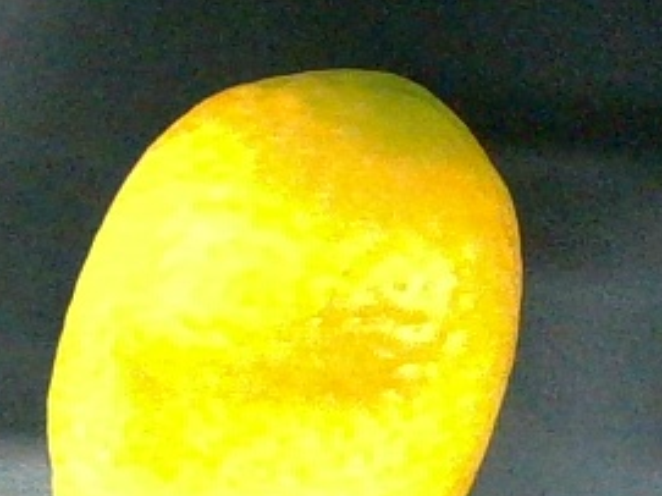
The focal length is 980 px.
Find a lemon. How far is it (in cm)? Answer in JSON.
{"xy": [287, 375], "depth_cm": 10.2}
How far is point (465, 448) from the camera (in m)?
0.107
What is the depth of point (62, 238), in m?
0.166
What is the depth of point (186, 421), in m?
0.103
